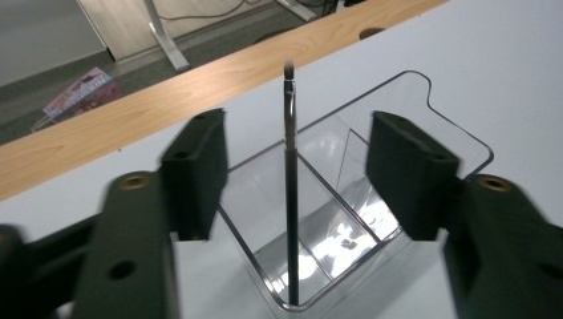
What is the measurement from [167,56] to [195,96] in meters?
1.241

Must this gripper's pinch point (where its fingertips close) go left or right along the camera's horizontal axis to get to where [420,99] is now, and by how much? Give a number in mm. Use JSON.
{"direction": "right", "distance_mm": 73}

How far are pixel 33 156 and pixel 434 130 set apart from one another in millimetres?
365

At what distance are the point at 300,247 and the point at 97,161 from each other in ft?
0.646

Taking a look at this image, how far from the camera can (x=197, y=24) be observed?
165.8 centimetres

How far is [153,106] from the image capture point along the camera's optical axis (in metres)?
0.330

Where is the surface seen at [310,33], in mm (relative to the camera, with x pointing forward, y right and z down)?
(408, 40, -178)

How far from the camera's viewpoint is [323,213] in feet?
0.719

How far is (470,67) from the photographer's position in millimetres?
319

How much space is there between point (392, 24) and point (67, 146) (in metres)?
0.437

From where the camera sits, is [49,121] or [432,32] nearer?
[432,32]

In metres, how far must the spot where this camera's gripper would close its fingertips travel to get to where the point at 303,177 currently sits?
0.036

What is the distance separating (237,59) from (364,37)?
0.581ft

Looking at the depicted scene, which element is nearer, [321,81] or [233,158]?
[233,158]

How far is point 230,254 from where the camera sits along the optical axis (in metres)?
0.204

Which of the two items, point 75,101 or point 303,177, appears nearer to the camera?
point 303,177

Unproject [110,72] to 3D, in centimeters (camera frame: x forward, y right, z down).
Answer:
(140.4, -83.7, -42.8)

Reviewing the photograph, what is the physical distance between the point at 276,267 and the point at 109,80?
1.322m

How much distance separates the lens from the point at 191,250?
207mm

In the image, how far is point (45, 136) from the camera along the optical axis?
0.309 metres

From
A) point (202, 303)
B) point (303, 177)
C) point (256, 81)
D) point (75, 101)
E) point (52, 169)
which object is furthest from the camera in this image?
point (75, 101)

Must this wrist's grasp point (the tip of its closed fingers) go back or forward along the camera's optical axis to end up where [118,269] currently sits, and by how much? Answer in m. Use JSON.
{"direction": "back", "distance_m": 0.054}

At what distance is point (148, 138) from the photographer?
0.892 feet

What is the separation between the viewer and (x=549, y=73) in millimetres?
306

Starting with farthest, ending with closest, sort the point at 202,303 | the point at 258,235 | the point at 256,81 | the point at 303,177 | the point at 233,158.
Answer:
the point at 256,81, the point at 233,158, the point at 258,235, the point at 202,303, the point at 303,177

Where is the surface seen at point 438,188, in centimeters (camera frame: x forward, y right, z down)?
(8.0, 4.4, 0.8)

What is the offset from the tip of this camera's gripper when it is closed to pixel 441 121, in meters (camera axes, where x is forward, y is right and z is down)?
(0.050, 0.083, -0.016)
